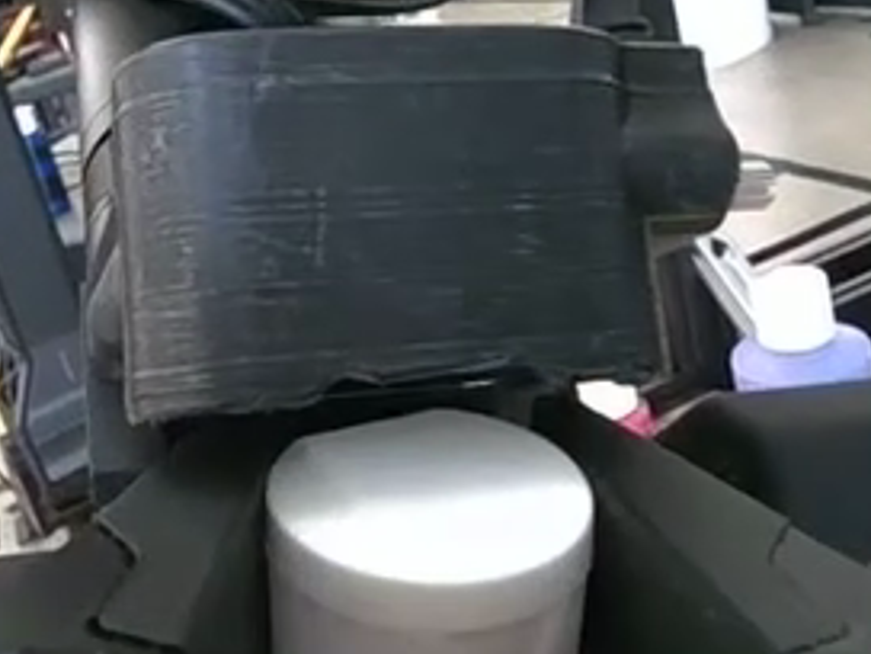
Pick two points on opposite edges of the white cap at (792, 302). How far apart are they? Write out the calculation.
Physical size ≈ 3.1 cm
Opposite edges: (792, 267), (792, 351)
Size in the image = 351 - 267 = 84 px
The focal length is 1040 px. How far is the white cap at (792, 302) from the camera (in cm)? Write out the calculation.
Depth = focal length × physical size / size in the image = 1040 × 3.1 / 84 = 38.4 cm
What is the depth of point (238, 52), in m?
0.086
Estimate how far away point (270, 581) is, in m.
0.086
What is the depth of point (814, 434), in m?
0.132
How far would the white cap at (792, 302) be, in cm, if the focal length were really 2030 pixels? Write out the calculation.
Depth = focal length × physical size / size in the image = 2030 × 3.1 / 84 = 74.9 cm
